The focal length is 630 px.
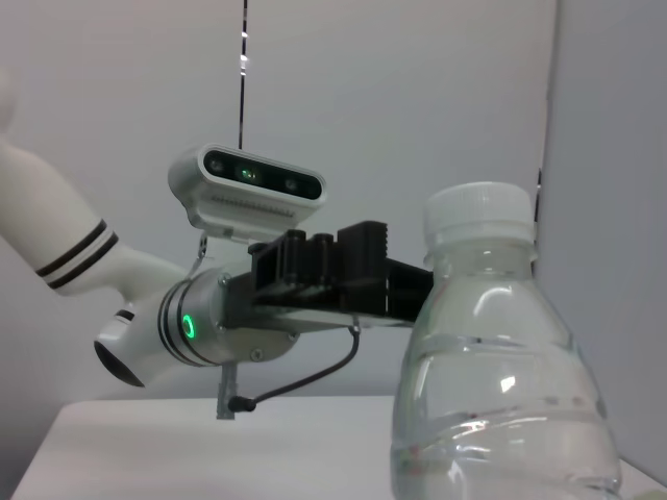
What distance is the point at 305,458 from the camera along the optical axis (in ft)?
2.123

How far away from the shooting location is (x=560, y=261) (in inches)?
32.43

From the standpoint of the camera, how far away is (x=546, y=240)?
855 millimetres

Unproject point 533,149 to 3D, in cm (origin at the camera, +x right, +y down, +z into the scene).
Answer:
(25.9, -13.8, 85.5)

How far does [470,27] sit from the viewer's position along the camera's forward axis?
2.693 ft

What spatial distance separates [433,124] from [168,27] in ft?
1.141

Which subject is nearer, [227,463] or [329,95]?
[227,463]

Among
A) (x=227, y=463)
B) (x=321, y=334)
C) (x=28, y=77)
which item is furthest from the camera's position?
(x=321, y=334)

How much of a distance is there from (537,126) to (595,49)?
12.2 centimetres

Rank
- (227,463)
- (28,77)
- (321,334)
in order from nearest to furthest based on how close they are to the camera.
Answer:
(227,463) < (28,77) < (321,334)

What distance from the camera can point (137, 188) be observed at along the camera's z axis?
765 millimetres

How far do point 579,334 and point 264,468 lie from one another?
1.376 feet

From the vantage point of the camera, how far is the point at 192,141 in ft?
2.550

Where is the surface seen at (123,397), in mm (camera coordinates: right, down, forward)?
(-273, 184, 800)

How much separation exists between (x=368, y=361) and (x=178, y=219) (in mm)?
317

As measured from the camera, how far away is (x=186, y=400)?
793mm

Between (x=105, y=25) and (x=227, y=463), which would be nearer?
(x=227, y=463)

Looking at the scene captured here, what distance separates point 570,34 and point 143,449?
2.319 feet

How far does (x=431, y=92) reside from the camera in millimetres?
825

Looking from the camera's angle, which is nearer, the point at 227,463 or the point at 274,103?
the point at 227,463

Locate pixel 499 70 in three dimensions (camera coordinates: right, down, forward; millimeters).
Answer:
(209, -239, 835)

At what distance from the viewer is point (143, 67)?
0.748 metres

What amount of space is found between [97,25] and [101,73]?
0.053m
